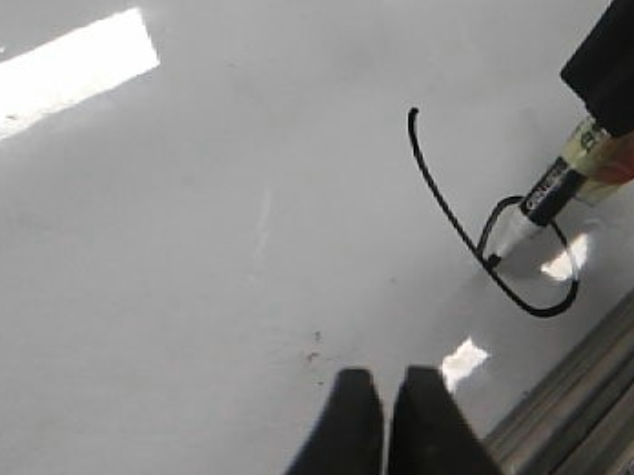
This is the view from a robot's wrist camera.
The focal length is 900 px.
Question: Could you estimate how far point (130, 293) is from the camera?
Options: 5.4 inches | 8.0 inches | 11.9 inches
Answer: 11.9 inches

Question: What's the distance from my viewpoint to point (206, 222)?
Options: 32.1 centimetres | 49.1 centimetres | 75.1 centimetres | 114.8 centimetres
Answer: 32.1 centimetres

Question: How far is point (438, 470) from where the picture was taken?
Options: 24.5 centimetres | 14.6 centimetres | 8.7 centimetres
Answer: 8.7 centimetres

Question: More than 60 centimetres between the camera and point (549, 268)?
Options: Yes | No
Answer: No

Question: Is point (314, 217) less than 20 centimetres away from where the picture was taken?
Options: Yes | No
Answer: No

